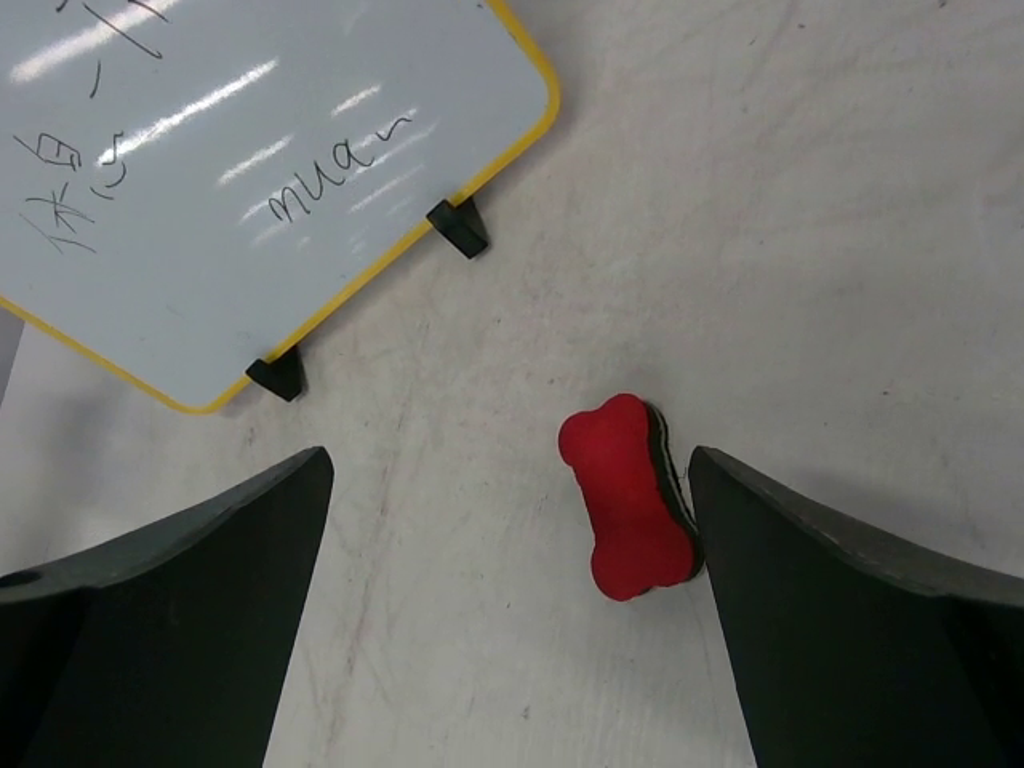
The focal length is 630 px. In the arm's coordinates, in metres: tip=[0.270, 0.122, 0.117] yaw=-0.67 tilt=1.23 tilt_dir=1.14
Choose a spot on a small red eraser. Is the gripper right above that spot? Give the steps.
Small red eraser: at (613, 447)
Where the gripper would land: (646, 497)
Gap right in the picture ≈ -0.012 m
Gap up in the picture ≈ 0.018 m
Picture right, in the arm's axes = (cos(yaw), sin(yaw)) = (cos(-0.67), sin(-0.67)) = (0.784, -0.621)
Picture up, in the arm's axes = (-sin(yaw), cos(yaw)) = (0.621, 0.784)
Move = gap right · picture right + gap up · picture up = -0.012 · (0.784, -0.621) + 0.018 · (0.621, 0.784) = (0.002, 0.022) m
Target = tip + move = (0.270, 0.122) + (0.002, 0.022) = (0.272, 0.144) m
Distance to move = √(0.002² + 0.022²) = 0.022 m
Lined up (within 0.02 m)? 0.022 ≥ 0.02, so no
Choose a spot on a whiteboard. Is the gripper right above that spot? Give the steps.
Whiteboard: at (218, 164)
Where the gripper would land: (646, 497)
Gap right in the picture ≈ -0.167 m
Gap up in the picture ≈ 0.156 m
Picture right, in the arm's axes = (cos(yaw), sin(yaw)) = (cos(-0.67), sin(-0.67)) = (0.784, -0.621)
Picture up, in the arm's axes = (-sin(yaw), cos(yaw)) = (0.621, 0.784)
Move = gap right · picture right + gap up · picture up = -0.167 · (0.784, -0.621) + 0.156 · (0.621, 0.784) = (-0.034, 0.226) m
Target = tip + move = (0.270, 0.122) + (-0.034, 0.226) = (0.236, 0.348) m
Distance to move = √((-0.034)² + 0.226²) = 0.229 m
Lined up (within 0.02 m)? 0.229 ≥ 0.02, so no
